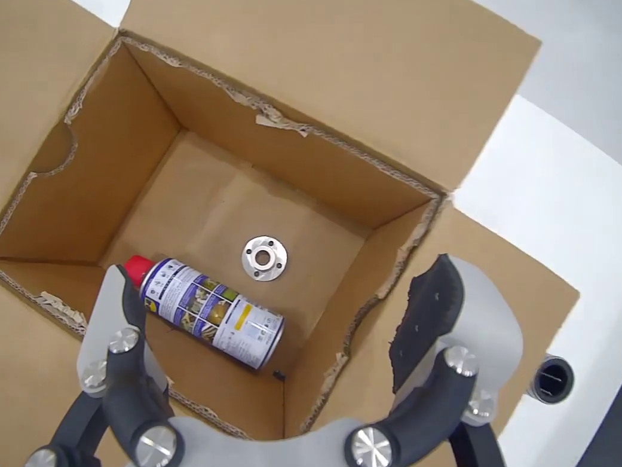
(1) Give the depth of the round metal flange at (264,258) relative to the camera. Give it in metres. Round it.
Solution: 0.36 m
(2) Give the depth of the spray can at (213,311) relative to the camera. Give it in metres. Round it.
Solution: 0.29 m
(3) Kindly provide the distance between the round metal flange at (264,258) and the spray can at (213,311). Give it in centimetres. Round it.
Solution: 10 cm
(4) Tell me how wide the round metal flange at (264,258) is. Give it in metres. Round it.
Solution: 0.06 m
